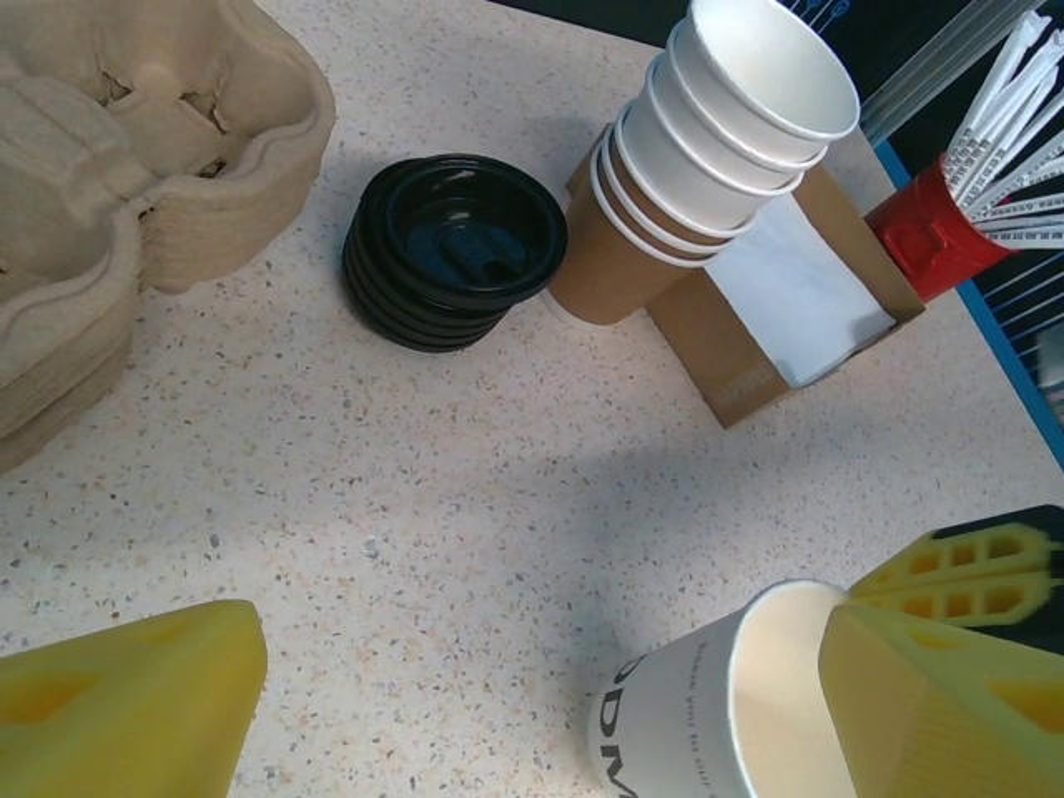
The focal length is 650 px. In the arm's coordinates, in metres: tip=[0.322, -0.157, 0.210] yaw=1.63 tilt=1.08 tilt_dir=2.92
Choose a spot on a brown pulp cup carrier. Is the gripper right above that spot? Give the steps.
Brown pulp cup carrier: pixel (168, 123)
Spot straight below the gripper: (304, 722)
Offset right in the image ~ -0.106 m
Offset up in the image ~ 0.216 m
Image right, in the arm's axes = (cos(yaw), sin(yaw)) = (cos(1.63), sin(1.63)) = (-0.059, 0.998)
Image up, in the arm's axes = (-sin(yaw), cos(yaw)) = (-0.998, -0.059)
Move = offset right * image right + offset up * image up = -0.106 * (-0.059, 0.998) + 0.216 * (-0.998, -0.059) = (-0.209, -0.119) m
New position = tip + move = (0.322, -0.157) + (-0.209, -0.119) = (0.113, -0.276) m
Distance to move = sqrt((-0.209)**2 + (-0.119)**2) = 0.241 m
Lined up (within 0.02 m)? 0.241 >= 0.02, so no
